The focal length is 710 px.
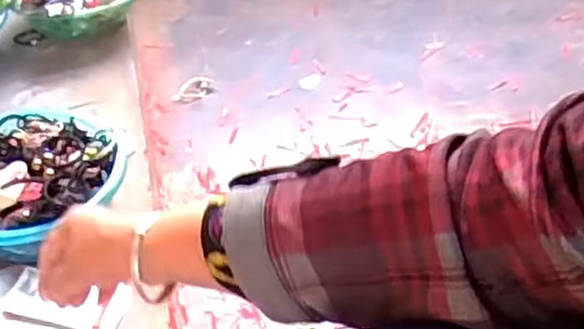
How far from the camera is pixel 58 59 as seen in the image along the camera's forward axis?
3.931 feet

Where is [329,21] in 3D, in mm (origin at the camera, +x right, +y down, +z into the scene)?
(82, -325, 1644)

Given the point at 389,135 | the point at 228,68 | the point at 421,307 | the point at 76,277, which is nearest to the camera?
the point at 421,307

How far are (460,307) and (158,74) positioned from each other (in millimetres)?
1220

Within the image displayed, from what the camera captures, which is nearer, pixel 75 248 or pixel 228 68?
pixel 75 248

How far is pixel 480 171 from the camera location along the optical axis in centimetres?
35.5

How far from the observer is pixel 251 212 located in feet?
1.461

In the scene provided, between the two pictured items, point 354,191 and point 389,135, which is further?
point 389,135

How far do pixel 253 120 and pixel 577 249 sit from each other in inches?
42.75

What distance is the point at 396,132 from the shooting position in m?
1.314

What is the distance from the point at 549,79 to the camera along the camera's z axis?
1.447 metres

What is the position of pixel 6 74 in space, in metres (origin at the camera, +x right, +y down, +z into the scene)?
(-0.451, -0.142, 1.089)

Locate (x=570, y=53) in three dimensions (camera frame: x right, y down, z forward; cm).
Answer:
(56.7, -22.6, 152.6)

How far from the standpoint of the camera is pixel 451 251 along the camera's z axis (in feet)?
1.228

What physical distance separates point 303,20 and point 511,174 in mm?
1353

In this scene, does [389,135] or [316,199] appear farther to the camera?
[389,135]

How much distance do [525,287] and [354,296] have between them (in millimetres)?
104

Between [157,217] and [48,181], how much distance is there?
310 millimetres

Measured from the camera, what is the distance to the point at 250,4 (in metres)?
1.683

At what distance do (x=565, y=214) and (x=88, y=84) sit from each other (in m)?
0.887

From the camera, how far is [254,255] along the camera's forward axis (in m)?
0.447

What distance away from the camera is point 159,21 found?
1681 mm

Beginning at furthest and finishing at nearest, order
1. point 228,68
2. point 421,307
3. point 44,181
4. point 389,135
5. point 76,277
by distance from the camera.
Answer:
1. point 228,68
2. point 389,135
3. point 44,181
4. point 76,277
5. point 421,307
